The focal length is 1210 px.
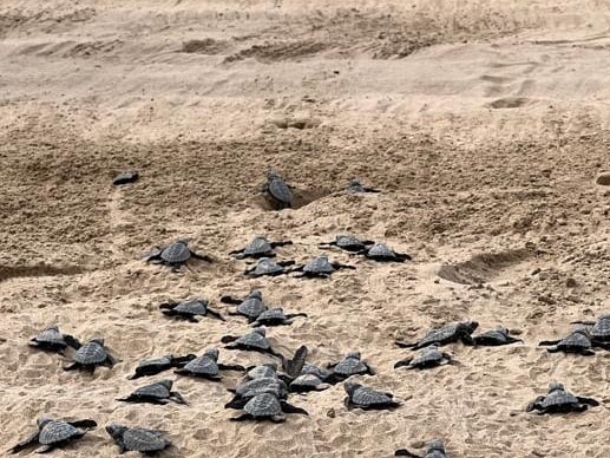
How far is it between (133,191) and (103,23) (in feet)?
9.83

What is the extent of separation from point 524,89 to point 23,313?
3.86 meters

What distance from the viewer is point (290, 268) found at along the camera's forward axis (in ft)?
16.7

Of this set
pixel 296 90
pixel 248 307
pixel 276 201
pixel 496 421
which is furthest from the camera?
pixel 296 90

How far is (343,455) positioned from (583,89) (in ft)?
14.3

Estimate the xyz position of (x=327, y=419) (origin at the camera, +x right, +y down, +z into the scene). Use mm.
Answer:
(71, 599, 3805)

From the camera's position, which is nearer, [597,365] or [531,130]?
[597,365]

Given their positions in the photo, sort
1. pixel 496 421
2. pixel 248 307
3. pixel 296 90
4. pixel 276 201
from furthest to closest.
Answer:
1. pixel 296 90
2. pixel 276 201
3. pixel 248 307
4. pixel 496 421

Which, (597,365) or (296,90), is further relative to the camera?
(296,90)

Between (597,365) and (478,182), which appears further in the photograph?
(478,182)

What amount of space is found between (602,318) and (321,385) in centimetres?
113

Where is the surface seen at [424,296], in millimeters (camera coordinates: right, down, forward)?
(470, 267, 4754)

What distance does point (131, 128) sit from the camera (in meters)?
6.94

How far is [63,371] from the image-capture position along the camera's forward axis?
13.9 feet

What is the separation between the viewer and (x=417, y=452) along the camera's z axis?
142 inches

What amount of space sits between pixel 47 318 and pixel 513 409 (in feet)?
6.02

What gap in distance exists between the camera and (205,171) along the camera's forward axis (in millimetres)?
6249

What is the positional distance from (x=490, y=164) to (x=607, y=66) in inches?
74.1

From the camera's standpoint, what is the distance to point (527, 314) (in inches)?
183

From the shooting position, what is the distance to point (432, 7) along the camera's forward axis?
8.90m

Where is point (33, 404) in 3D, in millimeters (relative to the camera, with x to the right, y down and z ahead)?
(-876, 565, 3916)

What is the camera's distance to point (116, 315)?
466 centimetres

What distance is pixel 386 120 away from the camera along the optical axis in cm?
698
